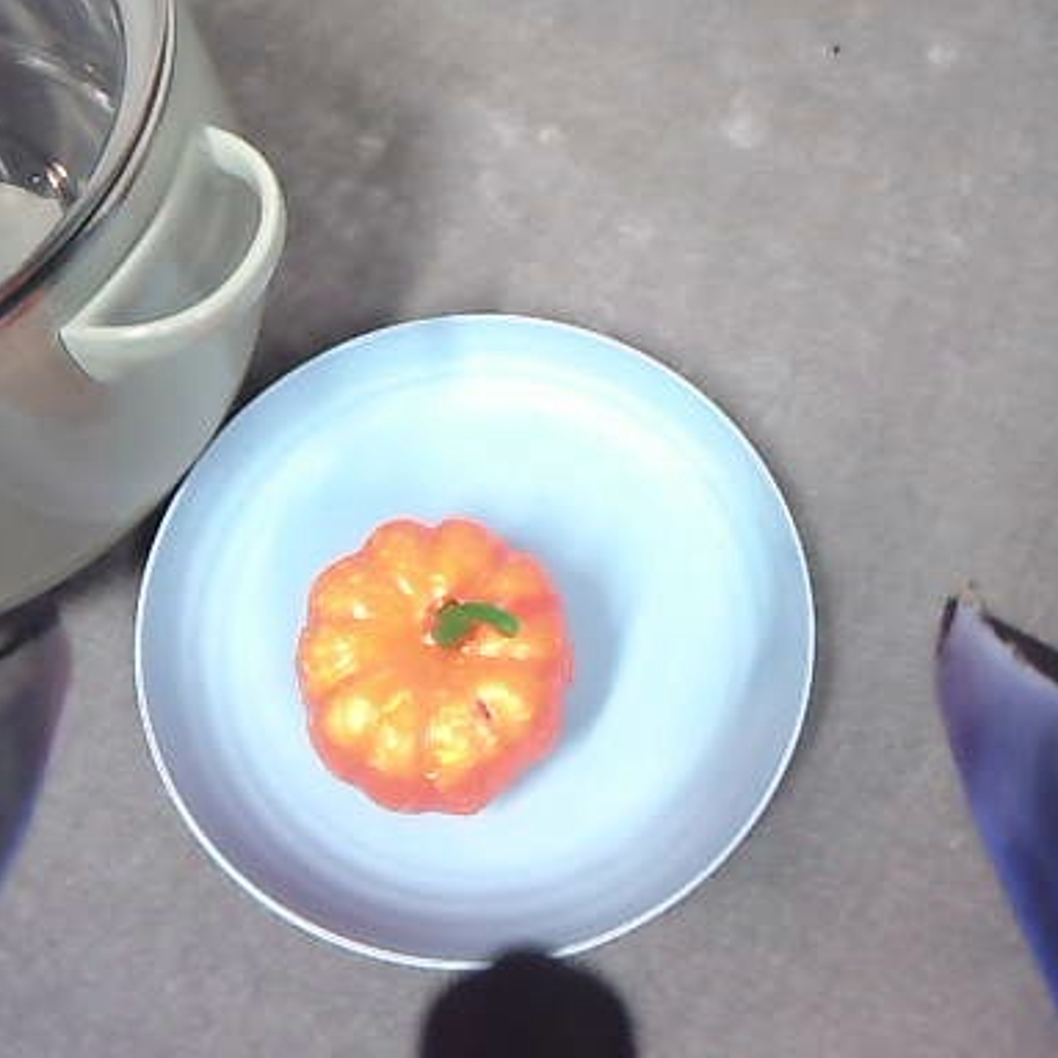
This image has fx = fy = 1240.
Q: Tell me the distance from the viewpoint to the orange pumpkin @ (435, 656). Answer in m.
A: 0.333 metres
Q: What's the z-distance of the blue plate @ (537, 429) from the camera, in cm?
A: 42.4 centimetres
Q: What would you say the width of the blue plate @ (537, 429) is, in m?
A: 0.199 metres
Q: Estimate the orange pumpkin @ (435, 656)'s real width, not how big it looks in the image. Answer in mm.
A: 73 millimetres
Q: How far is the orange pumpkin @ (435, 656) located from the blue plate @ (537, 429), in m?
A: 0.112 metres
